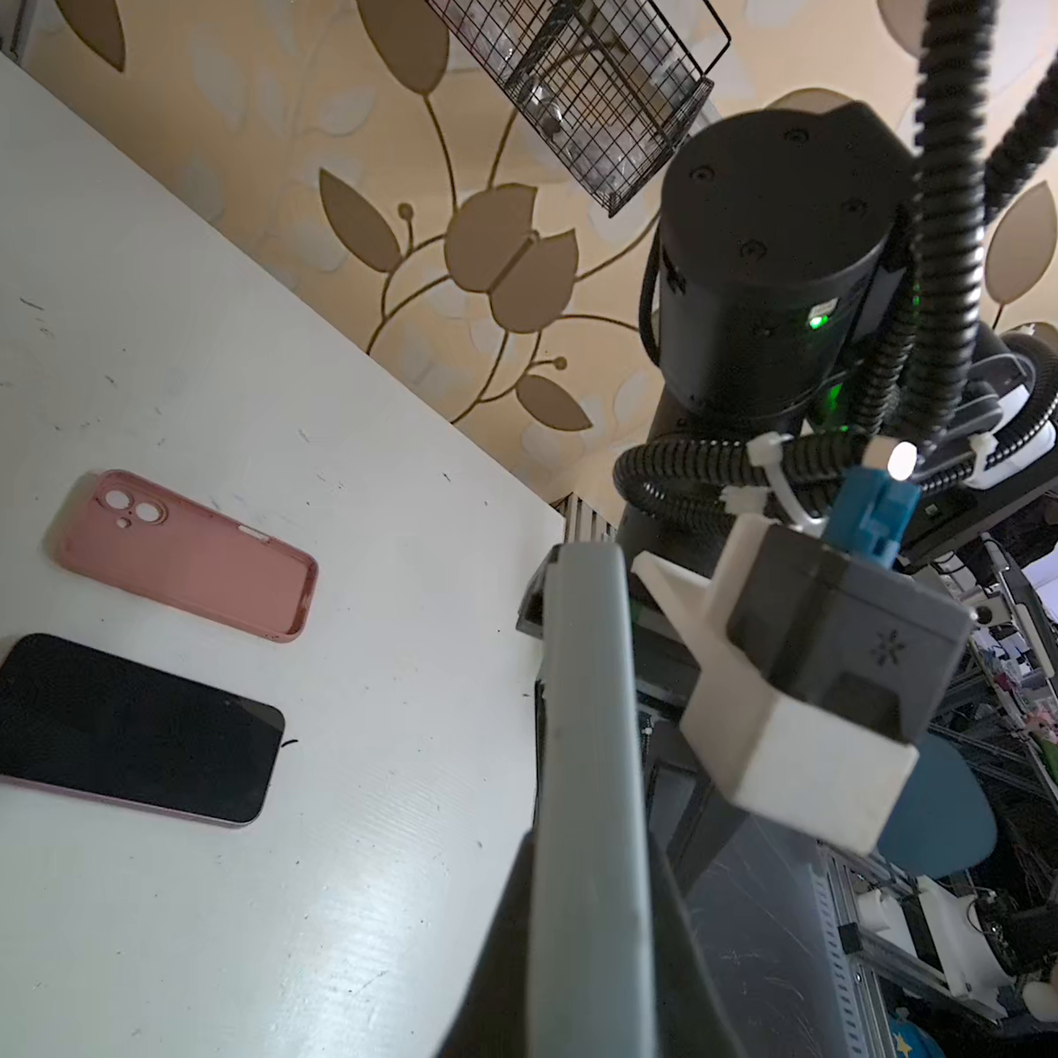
[request] From this photo, how wide is the empty pink phone case? Report lengths in inches. Round it.
[reply] ~3 in.
